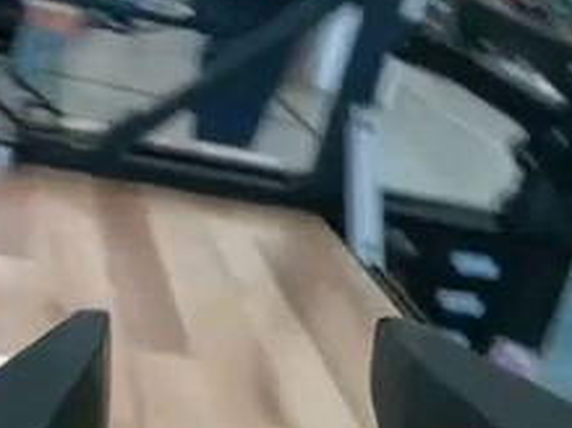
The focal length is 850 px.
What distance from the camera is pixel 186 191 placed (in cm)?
80.6

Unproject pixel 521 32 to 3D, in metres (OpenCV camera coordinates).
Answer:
(0.251, -0.197, 0.952)

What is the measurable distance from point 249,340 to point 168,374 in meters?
0.08

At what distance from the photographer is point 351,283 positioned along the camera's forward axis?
70.0 centimetres

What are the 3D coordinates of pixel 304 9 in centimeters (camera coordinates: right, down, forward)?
(1.5, -19.2, 80.0)

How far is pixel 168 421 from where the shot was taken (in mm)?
436

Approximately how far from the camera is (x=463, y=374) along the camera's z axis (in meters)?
0.09

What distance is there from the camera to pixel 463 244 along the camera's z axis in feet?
3.04

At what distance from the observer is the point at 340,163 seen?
33.36 inches

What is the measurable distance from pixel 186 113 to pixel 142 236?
0.17 metres

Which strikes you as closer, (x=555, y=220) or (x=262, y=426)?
(x=262, y=426)

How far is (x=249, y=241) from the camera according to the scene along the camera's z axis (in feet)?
2.39

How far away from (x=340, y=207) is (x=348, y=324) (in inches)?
9.95

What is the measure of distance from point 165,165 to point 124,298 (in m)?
0.27

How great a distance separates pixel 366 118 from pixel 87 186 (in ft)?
0.91

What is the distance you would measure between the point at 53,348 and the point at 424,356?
0.04 meters

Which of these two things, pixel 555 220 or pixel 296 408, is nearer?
pixel 296 408

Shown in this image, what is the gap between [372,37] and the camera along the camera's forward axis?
0.81 meters

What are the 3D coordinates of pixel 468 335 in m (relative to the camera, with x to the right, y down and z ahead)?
(0.199, 0.135, 0.969)

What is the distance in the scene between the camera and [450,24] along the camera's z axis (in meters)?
1.01
